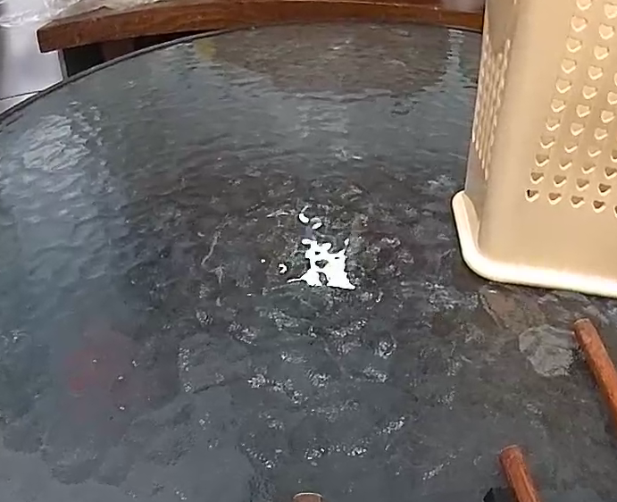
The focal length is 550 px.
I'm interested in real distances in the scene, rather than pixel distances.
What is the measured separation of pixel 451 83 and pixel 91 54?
578 mm

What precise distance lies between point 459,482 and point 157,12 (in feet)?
2.29

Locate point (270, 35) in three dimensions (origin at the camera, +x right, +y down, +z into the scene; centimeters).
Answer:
(-3.6, -21.1, 50.2)

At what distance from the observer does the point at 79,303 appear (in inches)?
7.66

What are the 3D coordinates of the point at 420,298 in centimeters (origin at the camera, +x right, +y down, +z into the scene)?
(4.0, 1.6, 19.5)

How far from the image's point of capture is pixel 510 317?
0.617ft

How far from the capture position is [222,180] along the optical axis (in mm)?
265

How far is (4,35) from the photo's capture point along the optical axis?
71.9cm

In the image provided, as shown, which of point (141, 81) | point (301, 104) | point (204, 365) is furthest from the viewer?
point (141, 81)

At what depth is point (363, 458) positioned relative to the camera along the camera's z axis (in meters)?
0.14

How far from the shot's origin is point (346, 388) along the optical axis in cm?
16.2

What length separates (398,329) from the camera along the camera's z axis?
7.17 inches

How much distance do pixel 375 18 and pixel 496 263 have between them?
559 mm

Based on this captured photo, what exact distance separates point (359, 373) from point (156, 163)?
0.574ft

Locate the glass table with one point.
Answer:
(102, 297)

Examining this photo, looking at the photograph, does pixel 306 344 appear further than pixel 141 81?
No

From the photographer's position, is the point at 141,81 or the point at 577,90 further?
the point at 141,81

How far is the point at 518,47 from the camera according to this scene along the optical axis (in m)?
0.15
